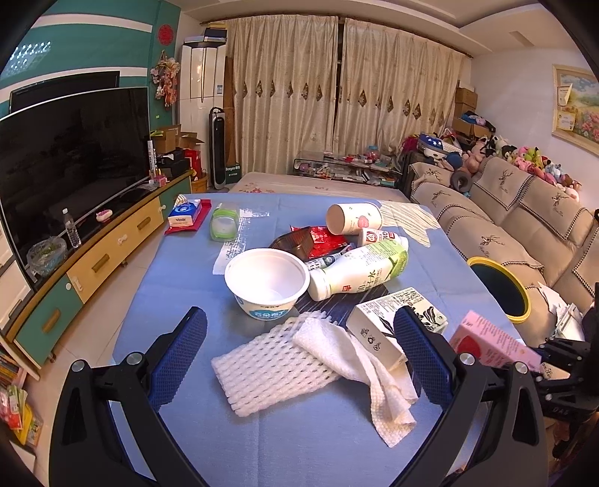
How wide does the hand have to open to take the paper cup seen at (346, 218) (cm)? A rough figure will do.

6 cm

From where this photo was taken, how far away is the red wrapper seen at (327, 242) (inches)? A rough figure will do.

16 in

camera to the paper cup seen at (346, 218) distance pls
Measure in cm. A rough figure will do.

38 cm

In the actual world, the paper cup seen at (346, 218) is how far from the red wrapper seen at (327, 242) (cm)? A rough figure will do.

5 cm

